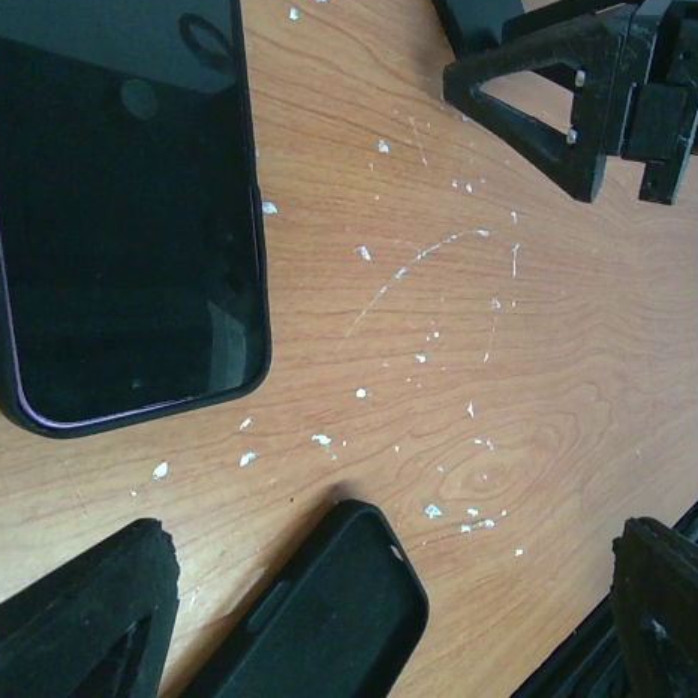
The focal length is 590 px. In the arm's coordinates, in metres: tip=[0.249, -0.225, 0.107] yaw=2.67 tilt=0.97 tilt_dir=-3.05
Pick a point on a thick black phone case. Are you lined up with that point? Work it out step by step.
Thick black phone case: at (336, 626)
Where the gripper would land if it went straight down: (111, 476)
Error right in the picture: about 0.084 m
Error up in the picture: about -0.070 m
Picture right, in the arm's axes = (cos(yaw), sin(yaw)) = (cos(2.67), sin(2.67)) = (-0.891, 0.454)
Picture up, in the arm's axes = (-sin(yaw), cos(yaw)) = (-0.454, -0.891)
Move = error right * picture right + error up * picture up = 0.084 * (-0.891, 0.454) + (-0.070) * (-0.454, -0.891) = (-0.043, 0.101) m
New position = tip + move = (0.249, -0.225) + (-0.043, 0.101) = (0.206, -0.124) m
Distance to move = sqrt((-0.043)^2 + 0.101^2) = 0.110 m
Lined up (within 0.02 m)? 0.110 >= 0.02, so no
